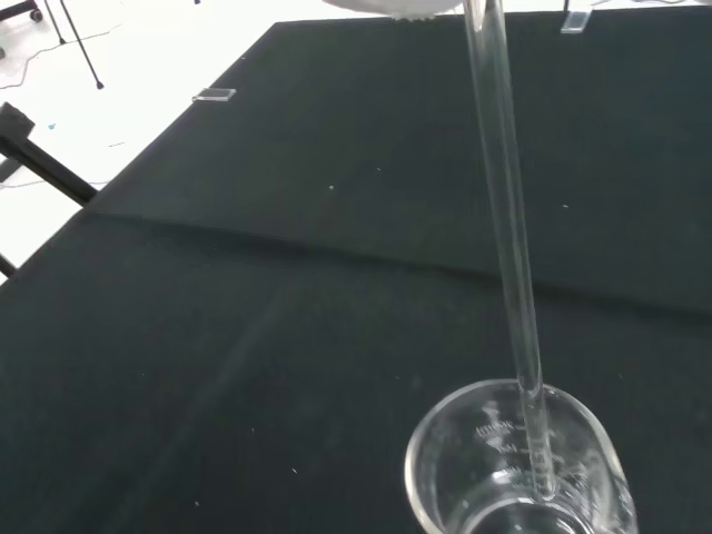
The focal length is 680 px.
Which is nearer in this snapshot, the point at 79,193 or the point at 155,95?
the point at 79,193

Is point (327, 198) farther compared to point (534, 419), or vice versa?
point (327, 198)

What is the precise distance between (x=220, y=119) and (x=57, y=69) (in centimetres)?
264.5

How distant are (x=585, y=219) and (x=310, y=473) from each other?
23.3 cm

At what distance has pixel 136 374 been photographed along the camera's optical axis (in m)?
0.436

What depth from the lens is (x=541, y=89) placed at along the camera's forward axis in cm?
55.2

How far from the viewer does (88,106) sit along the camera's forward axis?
2.587 m

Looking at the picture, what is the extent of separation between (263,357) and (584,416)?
232mm

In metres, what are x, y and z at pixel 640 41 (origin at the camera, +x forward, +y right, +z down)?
(0.566, 0.231, -0.187)

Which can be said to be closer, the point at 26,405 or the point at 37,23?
the point at 26,405

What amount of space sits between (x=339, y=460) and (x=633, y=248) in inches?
8.39

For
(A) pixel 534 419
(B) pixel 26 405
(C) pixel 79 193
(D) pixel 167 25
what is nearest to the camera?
(A) pixel 534 419

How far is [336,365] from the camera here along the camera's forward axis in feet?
1.311

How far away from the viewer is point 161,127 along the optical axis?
2325mm

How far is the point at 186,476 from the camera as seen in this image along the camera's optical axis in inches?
14.61

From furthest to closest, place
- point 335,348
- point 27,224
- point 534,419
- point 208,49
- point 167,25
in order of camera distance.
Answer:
point 167,25, point 208,49, point 27,224, point 335,348, point 534,419

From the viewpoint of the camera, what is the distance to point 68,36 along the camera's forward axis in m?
3.169

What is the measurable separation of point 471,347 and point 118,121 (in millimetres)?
2319

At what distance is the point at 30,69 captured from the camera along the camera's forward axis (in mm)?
2995

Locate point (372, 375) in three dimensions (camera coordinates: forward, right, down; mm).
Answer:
(388, 7, 62)

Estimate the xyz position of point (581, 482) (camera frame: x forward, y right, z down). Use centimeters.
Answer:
(25.9, 8.4, 8.1)

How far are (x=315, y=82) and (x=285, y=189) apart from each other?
0.165 m

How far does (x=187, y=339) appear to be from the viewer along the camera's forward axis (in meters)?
0.447
